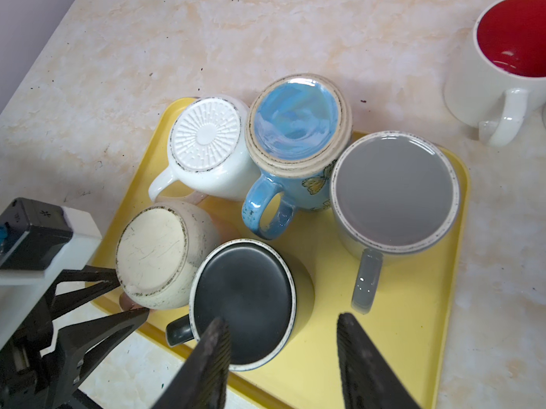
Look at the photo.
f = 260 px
Q1. Would tapping the grey mug located at (395, 189) from the left move it closer to the middle of the image?
A1. no

Q2. If this photo were flipped upside down, would the grey mug located at (395, 189) appear below the blue mug located at (297, 122)?
A2. no

Q3. Which direction, left or right, do you sweep the white mug located at (208, 137) to get it closer to the gripper, as the camera sees it?
A3. right

Q4. If image x increased to the left instead, would the x of the grey mug located at (395, 189) minus the x of the white mug located at (208, 137) be negative or positive?
A4. negative

Q5. To stretch a string straight from the camera to one object, which needs the shorter string, the white mug located at (208, 137) or the grey mug located at (395, 189)?
A5. the grey mug

